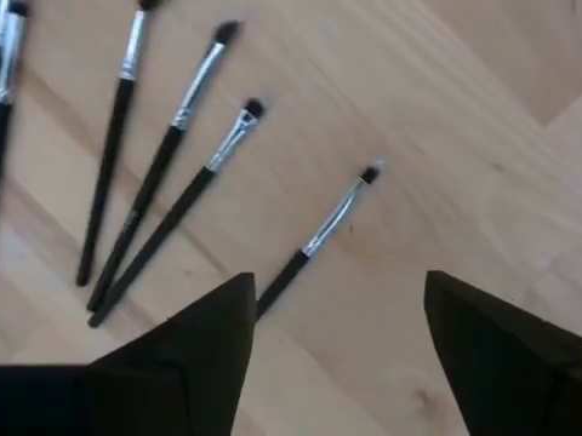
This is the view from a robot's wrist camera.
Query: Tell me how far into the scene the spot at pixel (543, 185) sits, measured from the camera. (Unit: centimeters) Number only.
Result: 15.6
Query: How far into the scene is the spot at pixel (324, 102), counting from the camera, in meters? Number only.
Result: 0.168
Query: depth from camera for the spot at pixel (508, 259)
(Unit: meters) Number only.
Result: 0.163
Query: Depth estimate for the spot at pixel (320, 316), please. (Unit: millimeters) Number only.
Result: 184
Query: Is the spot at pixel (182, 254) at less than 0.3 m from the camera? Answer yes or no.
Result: Yes.
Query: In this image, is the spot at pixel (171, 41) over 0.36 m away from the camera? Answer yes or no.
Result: No.
